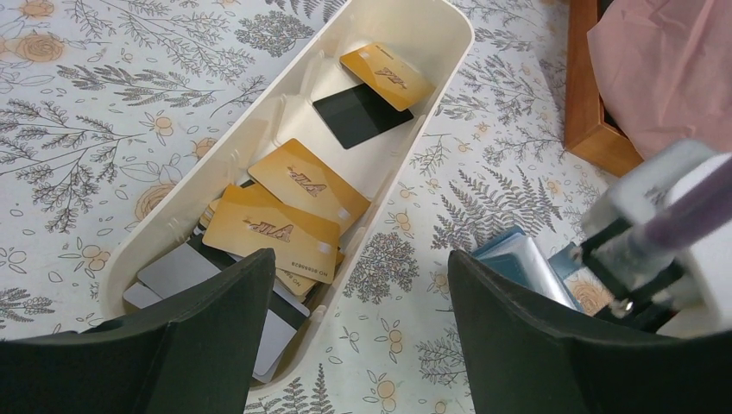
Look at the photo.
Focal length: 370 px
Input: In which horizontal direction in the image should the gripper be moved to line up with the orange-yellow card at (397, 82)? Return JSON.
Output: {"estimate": "right"}
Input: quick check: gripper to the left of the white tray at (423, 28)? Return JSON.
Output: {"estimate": true}
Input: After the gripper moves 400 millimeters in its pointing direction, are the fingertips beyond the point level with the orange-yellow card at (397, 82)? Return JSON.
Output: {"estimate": true}
